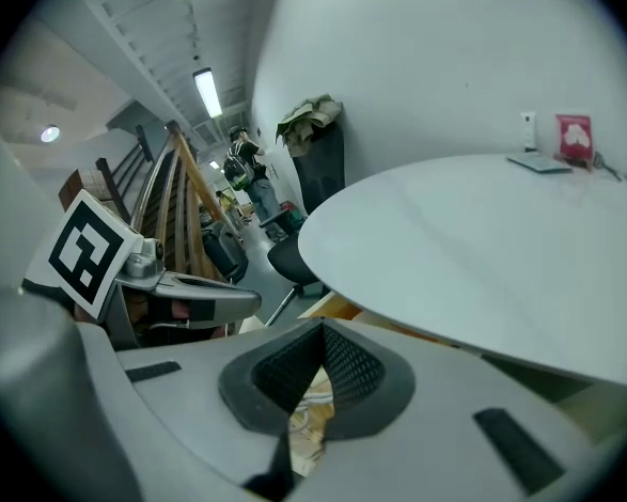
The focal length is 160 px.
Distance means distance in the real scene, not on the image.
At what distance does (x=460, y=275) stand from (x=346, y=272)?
0.104 meters

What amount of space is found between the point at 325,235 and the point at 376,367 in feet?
0.684

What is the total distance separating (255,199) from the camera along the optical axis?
2088mm

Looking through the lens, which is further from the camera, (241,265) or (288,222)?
(241,265)

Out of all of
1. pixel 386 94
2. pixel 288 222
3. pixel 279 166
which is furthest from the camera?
pixel 279 166

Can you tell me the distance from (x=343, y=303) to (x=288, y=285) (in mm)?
1176

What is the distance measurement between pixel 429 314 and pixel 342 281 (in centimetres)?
8.3

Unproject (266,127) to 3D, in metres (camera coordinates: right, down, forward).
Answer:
(-0.716, -1.801, 1.982)

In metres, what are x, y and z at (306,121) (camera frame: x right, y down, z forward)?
(-0.044, -0.631, 0.657)

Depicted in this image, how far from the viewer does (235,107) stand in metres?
2.050

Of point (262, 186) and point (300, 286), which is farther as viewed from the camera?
point (262, 186)

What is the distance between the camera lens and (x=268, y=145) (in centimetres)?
237.3

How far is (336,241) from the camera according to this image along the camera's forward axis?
0.225 metres

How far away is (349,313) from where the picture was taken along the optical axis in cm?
35.5

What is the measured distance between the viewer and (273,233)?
2339 mm

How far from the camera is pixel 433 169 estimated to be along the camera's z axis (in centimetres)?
32.7

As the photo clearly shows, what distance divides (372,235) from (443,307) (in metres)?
0.127

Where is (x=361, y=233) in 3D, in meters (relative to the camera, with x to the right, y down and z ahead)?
(0.066, -0.024, 0.216)

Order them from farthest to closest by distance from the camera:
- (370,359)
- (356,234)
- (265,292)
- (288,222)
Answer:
(265,292), (288,222), (356,234), (370,359)

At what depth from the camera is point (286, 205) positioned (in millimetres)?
2468

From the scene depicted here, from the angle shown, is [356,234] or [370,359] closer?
[370,359]

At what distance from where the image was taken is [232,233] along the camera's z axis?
6.898 feet

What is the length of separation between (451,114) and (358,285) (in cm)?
62.1
